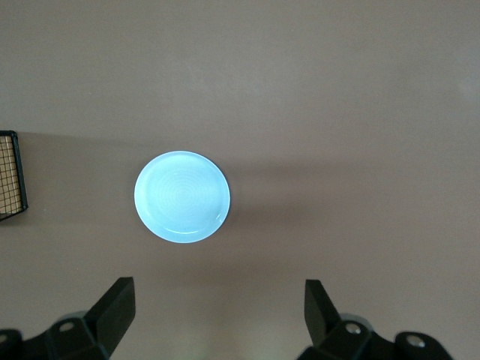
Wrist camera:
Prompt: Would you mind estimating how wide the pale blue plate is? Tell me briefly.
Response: Edge to edge, the pale blue plate spans 18.6 centimeters.

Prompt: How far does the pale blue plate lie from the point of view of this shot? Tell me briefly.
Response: Along the camera's viewing axis, the pale blue plate is 57.4 centimeters out.

